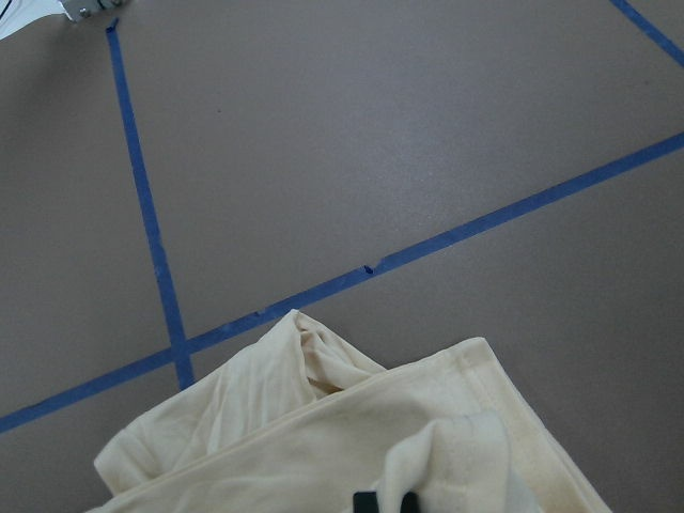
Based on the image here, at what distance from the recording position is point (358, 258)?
0.32m

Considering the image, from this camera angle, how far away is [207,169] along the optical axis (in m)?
0.37

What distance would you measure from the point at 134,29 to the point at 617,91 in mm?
423

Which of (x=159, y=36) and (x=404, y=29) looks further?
(x=159, y=36)

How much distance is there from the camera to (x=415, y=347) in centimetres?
28.5

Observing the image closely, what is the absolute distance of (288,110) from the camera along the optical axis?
38.8cm

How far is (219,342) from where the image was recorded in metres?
0.30

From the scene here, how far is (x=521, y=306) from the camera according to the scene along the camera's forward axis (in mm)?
287

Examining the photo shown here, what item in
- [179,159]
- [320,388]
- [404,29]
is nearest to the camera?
[320,388]

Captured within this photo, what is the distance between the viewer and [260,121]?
387 mm

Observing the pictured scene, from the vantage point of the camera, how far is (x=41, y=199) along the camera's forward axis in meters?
0.39

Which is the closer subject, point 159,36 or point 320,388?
point 320,388

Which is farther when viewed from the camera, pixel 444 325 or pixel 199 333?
pixel 199 333

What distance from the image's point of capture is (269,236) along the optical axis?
0.34 metres

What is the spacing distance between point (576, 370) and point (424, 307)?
0.288 feet

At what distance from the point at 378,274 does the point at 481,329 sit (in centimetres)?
7.0

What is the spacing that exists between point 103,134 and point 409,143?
0.832 ft

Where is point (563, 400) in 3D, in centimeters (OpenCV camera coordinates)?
(11.6, 7.7, 26.0)

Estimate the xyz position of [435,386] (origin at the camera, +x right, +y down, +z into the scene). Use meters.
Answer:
(0.050, 0.071, 0.267)

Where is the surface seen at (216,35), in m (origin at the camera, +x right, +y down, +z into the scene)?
(-0.115, -0.198, 0.446)

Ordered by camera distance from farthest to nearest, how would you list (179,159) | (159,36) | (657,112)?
(159,36) → (179,159) → (657,112)

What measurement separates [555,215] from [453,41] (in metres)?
0.17

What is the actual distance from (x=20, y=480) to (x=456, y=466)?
264mm
